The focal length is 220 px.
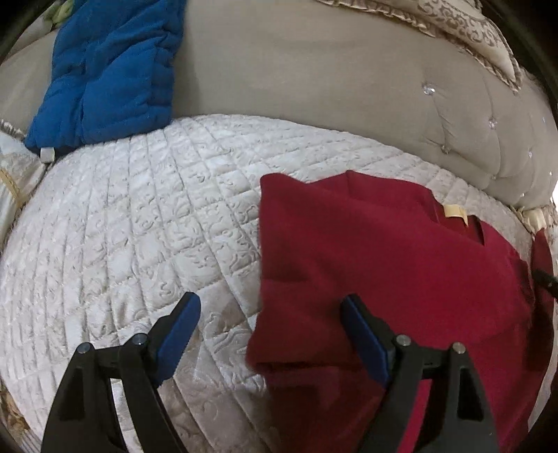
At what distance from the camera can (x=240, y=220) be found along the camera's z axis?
0.178m

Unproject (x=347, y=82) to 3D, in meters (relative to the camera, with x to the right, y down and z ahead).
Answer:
(0.121, -0.246, 0.256)

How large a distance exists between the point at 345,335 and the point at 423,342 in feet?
0.193

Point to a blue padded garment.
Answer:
(107, 70)

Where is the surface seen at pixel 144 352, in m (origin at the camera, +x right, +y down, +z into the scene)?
(-0.048, 0.043, 0.062)

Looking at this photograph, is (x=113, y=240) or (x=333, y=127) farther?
(x=333, y=127)

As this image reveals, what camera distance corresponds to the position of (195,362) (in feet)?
0.358

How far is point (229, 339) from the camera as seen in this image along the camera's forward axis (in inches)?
4.75

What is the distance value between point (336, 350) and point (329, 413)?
0.125 feet

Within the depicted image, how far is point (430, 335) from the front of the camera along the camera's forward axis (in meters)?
0.100

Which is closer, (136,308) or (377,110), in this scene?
(136,308)

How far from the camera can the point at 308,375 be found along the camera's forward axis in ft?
0.312

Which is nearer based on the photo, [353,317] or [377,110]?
[353,317]

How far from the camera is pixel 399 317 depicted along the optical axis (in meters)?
0.107

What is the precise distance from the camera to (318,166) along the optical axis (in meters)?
0.229

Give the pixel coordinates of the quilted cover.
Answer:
(122, 227)

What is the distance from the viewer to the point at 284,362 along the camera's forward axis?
0.320 feet

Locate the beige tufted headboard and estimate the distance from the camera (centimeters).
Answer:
(331, 76), 25.8 centimeters

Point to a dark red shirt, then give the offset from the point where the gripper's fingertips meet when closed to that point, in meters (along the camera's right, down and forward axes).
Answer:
[400, 264], offset (0.088, -0.016, -0.006)

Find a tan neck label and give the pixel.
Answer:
(455, 212)

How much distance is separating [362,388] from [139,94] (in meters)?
0.422

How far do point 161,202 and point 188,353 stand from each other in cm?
13.9

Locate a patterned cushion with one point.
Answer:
[467,24]
